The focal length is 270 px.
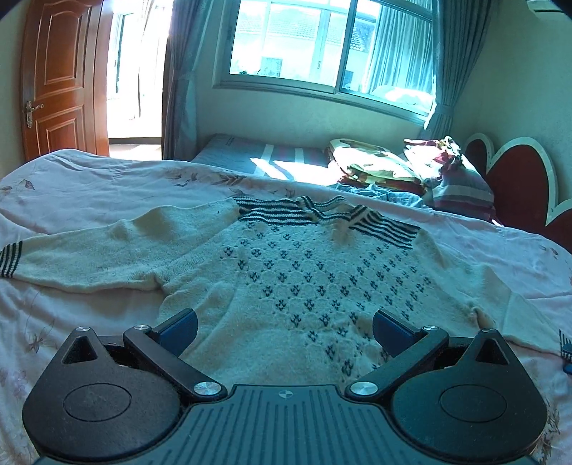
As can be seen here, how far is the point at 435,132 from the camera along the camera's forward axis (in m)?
1.694

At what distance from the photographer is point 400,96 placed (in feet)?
6.094

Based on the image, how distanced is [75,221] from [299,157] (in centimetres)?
147.9

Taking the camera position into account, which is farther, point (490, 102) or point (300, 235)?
point (490, 102)

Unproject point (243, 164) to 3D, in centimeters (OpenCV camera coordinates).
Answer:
(-23.5, -45.7, 141.6)

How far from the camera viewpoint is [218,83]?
1664mm

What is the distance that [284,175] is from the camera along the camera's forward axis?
136.9cm

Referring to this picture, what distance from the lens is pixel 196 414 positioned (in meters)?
0.051

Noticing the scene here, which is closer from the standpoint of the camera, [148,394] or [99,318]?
[148,394]

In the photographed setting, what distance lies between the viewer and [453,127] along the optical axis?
1.661 meters

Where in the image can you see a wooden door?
(61, 75)

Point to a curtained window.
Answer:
[322, 47]

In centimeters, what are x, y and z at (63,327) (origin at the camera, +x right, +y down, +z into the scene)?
(-23.7, 8.5, 20.1)

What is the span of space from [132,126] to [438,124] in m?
3.525

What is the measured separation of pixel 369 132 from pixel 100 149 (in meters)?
2.376

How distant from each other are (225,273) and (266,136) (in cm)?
176.1

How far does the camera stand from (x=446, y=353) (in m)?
0.082

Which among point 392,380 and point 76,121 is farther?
point 76,121

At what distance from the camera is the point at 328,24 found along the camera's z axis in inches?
57.18

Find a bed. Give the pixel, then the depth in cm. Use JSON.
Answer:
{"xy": [89, 186], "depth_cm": 43.5}

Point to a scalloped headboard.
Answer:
(518, 186)
